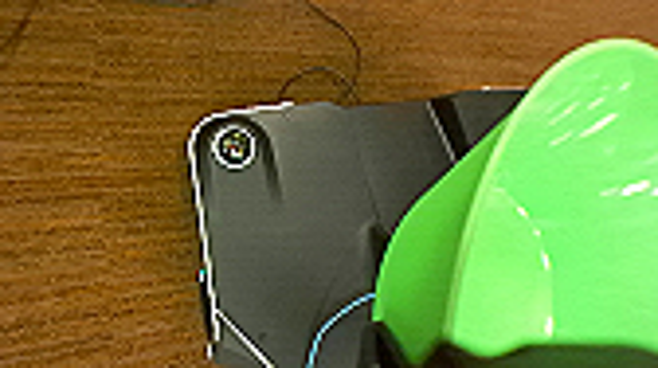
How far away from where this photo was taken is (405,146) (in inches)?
23.62

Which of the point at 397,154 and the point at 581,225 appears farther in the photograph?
the point at 397,154

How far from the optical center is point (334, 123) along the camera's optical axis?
0.527 m

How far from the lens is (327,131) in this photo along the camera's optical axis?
1.700 feet

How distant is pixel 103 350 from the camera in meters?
0.531

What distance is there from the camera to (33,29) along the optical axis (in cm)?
70.8

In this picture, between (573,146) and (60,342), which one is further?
(60,342)

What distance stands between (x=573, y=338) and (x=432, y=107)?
0.539 metres

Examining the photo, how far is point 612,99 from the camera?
0.496 feet

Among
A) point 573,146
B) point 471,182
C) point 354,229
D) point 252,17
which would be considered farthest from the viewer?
point 252,17

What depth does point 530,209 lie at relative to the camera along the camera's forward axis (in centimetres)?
17.9

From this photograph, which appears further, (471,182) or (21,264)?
(21,264)

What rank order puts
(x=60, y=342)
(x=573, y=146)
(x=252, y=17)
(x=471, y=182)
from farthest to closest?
(x=252, y=17)
(x=60, y=342)
(x=573, y=146)
(x=471, y=182)

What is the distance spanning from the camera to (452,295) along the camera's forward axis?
103mm

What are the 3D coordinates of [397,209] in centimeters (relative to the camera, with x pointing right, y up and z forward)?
(10.5, -3.9, 54.2)

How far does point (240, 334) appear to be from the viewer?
15.94 inches

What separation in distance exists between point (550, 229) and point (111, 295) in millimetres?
591

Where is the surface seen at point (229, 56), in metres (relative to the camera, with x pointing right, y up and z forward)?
(-0.193, 0.247, 0.687)

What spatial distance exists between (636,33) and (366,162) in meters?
1.250

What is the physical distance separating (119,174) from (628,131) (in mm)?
623

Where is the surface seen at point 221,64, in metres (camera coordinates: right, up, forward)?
(-0.202, 0.225, 0.667)

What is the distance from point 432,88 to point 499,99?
136mm

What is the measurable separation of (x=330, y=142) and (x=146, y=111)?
13.01 inches
